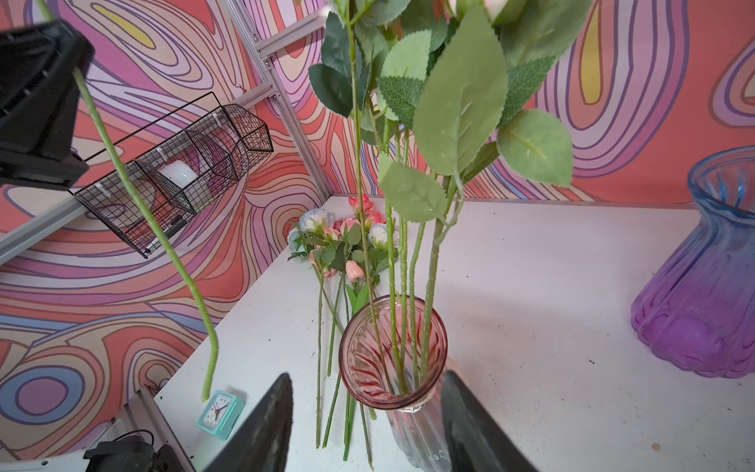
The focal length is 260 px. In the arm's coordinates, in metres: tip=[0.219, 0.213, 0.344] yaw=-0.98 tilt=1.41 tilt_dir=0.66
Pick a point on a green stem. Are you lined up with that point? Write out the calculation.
Green stem: at (82, 84)
Going straight down, the gripper lands: below the image
Error right in the image ≈ -0.153 m
Error up in the image ≈ 0.158 m
Image right, in the arm's axes = (cos(yaw), sin(yaw)) = (cos(-0.98), sin(-0.98)) = (0.557, -0.830)
Image up, in the arm's axes = (-sin(yaw), cos(yaw)) = (0.830, 0.557)
Move = error right · image right + error up · image up = -0.153 · (0.557, -0.830) + 0.158 · (0.830, 0.557) = (0.046, 0.215) m
Target = tip + move = (0.219, 0.213) + (0.046, 0.215) = (0.265, 0.428) m
Length of the move = √(0.046² + 0.215²) = 0.220 m
Lined up (within 0.02 m)? 0.220 ≥ 0.02, so no
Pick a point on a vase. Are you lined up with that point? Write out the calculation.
Vase: at (368, 361)
Going straight down, the gripper lands: below the image
Error right in the image ≈ -0.047 m
Error up in the image ≈ 0.094 m
Image right, in the arm's axes = (cos(yaw), sin(yaw)) = (cos(-0.98), sin(-0.98)) = (0.557, -0.830)
Image up, in the arm's axes = (-sin(yaw), cos(yaw)) = (0.830, 0.557)
Move = error right · image right + error up · image up = -0.047 · (0.557, -0.830) + 0.094 · (0.830, 0.557) = (0.052, 0.091) m
Target = tip + move = (0.219, 0.213) + (0.052, 0.091) = (0.271, 0.304) m
Length of the move = √(0.052² + 0.091²) = 0.105 m
Lined up (within 0.02 m)? 0.105 ≥ 0.02, so no
